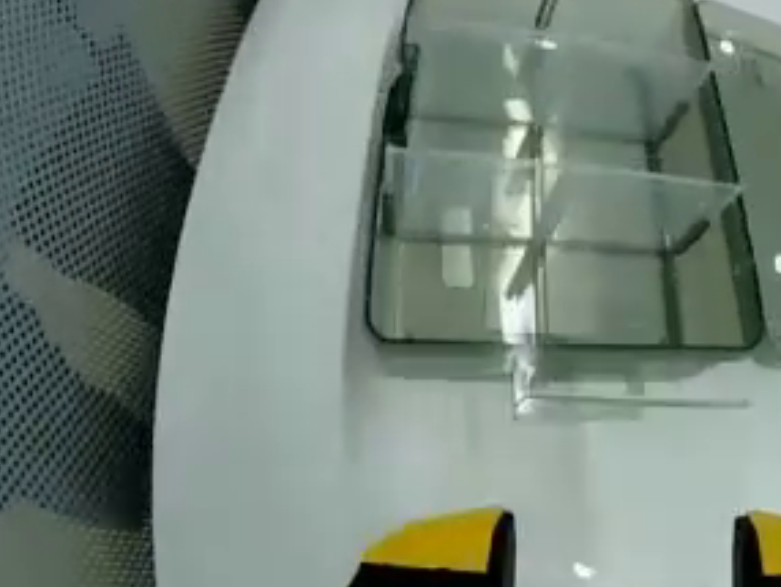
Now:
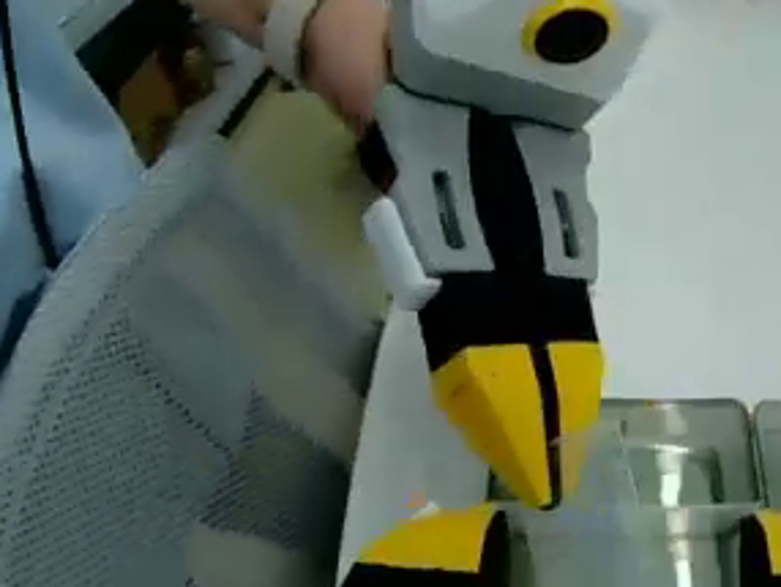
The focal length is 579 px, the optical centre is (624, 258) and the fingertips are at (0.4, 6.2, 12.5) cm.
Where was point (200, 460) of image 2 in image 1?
[63, 47]
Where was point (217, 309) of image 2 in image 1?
out of view
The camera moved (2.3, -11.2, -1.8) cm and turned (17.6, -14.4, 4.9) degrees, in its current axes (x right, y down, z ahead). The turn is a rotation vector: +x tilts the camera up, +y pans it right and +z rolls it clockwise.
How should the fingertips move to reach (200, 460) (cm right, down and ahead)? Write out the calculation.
In image 1: (63, 47)
Lens distortion: too large to triangulate
Depth by eye: about 22.0 cm
Right of the camera: about -21.3 cm
Down from the camera: about 10.1 cm
From the fingertips = (right, down, depth) - fingertips = (-21.3, 10.1, 22.0) - (0.4, 6.2, 12.5) = (-21.7, 3.9, 9.5) cm
Would the fingertips close on that exact spot? no
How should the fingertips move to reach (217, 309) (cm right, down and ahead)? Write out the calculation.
In image 1: out of view, so can't triangulate
Depth by eye: about 23.6 cm
Right of the camera: about -20.3 cm
Down from the camera: about 2.6 cm
From the fingertips = (right, down, depth) - fingertips = (-20.3, 2.6, 23.6) - (0.4, 6.2, 12.5) = (-20.7, -3.6, 11.1) cm
Would the fingertips close on that exact spot? no
